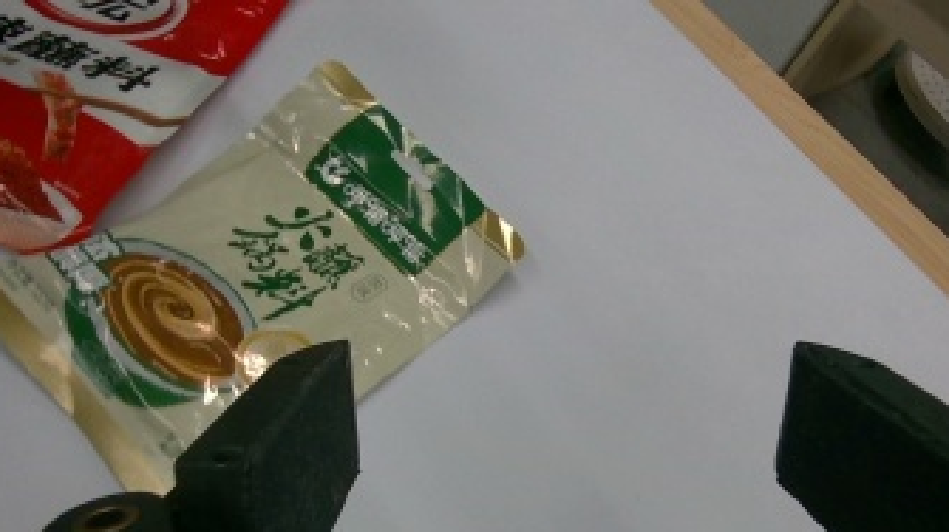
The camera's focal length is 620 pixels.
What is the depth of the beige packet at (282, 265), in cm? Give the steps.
True span ~ 17.3 cm
Edge pixels: (55, 398), (449, 169)
Span in the image = sqrt((449 - 55)**2 + (398 - 169)**2) = 456 px
Distance = focal length * true span / span in the image = 620 * 17.3 / 456 = 23.5 cm
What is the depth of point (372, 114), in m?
0.278
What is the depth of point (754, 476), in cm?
27.0
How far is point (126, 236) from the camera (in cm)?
22.3
